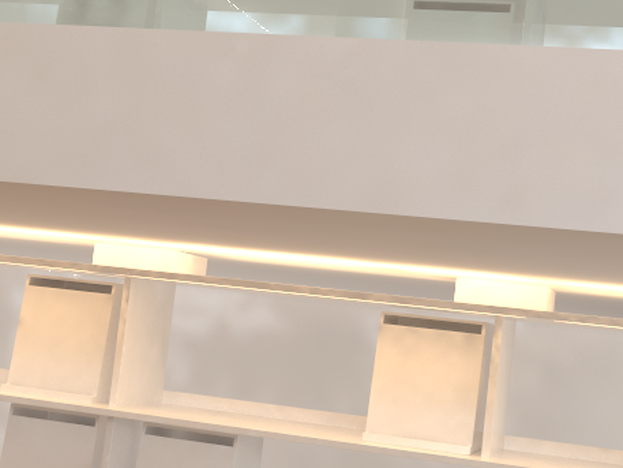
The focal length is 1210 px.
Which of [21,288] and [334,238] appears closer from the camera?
[334,238]

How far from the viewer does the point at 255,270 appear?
3.77m

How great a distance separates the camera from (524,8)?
1604 mm

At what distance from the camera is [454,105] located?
4.93ft

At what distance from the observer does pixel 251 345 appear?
23.4ft

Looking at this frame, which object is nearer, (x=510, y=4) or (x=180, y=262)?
(x=510, y=4)

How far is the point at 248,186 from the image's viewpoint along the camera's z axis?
5.13 feet

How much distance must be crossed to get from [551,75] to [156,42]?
0.52m

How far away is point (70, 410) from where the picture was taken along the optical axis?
285cm

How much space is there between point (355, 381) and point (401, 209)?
5.52 metres

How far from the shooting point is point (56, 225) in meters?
2.56

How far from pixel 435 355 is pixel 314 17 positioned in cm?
126

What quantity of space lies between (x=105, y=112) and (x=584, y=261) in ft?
2.60

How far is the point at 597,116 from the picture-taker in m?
1.46

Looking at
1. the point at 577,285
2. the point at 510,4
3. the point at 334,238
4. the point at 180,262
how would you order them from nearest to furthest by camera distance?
the point at 510,4, the point at 334,238, the point at 577,285, the point at 180,262

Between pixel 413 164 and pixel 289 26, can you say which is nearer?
pixel 413 164

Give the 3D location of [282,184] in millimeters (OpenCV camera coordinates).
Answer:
(-37, -63, 1552)

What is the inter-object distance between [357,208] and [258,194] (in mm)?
134

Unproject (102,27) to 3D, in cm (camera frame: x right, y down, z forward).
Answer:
(-28, -28, 164)

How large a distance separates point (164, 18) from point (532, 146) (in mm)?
587

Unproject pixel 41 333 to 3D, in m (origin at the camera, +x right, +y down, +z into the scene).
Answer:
(-0.67, 0.25, 3.02)

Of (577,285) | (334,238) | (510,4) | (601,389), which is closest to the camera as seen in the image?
(510,4)

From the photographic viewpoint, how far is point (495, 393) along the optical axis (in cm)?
267
